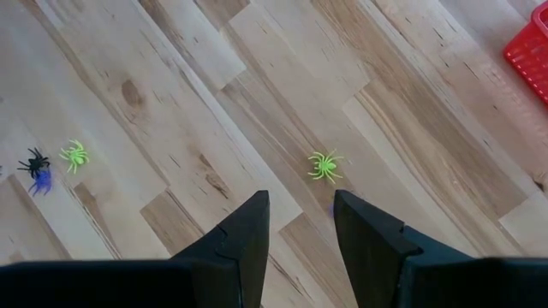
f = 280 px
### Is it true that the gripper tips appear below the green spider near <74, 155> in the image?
Yes

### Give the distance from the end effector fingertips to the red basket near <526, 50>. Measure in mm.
About 245 millimeters

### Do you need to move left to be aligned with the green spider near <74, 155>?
Yes

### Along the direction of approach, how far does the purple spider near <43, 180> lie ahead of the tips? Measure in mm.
About 168 millimeters

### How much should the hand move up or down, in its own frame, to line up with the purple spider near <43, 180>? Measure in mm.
Down: 74 millimeters

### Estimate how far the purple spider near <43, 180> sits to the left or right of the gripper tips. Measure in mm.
Left: 262 millimeters

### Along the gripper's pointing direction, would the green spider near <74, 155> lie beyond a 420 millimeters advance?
No

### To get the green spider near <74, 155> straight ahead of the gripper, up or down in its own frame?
Down

